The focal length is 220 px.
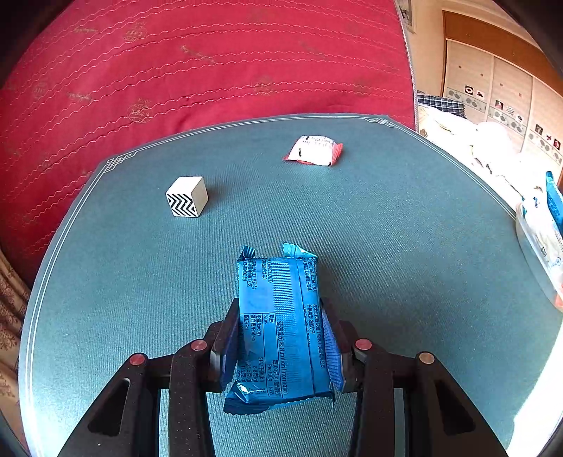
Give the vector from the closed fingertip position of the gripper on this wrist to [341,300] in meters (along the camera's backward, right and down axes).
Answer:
(-0.015, 0.041, 0.002)

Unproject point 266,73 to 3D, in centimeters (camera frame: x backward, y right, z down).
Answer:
(-42.6, -4.2, -45.0)

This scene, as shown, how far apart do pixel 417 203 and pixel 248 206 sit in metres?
0.20

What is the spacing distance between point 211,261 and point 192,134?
36.6 cm

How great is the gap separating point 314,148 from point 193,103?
0.37m

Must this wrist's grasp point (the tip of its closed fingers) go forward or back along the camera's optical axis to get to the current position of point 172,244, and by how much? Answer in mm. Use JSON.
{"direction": "forward", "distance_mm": 51}

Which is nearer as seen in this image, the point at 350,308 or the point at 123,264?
the point at 350,308

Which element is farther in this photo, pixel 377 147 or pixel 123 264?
pixel 377 147

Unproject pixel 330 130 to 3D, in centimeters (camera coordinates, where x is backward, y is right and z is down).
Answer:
(-38.1, 9.5, -23.5)

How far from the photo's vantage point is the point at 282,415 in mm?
96

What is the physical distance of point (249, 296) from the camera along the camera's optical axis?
0.358ft

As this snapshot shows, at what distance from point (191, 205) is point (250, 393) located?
17.1 cm

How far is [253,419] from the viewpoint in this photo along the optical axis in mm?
94

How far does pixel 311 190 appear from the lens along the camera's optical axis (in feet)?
0.77

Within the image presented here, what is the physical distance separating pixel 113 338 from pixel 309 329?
0.483 feet

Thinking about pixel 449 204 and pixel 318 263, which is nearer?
pixel 318 263

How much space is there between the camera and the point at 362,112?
0.56m

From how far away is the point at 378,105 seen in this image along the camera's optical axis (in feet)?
1.87

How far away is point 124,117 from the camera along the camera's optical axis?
0.35 m

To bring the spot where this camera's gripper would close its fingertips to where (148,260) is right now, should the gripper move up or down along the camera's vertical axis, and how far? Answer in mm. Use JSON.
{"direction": "up", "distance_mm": 23}

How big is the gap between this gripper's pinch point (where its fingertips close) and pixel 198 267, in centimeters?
7.8

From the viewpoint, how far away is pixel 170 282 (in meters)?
0.15

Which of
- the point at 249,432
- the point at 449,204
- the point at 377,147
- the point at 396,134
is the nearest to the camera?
the point at 249,432

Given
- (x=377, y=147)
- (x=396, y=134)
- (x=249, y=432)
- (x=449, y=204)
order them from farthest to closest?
(x=396, y=134) > (x=377, y=147) > (x=449, y=204) > (x=249, y=432)

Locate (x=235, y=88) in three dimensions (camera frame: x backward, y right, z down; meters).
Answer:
(-0.424, -0.119, -0.398)

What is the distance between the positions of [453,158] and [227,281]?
526 millimetres

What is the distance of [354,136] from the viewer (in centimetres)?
36.3
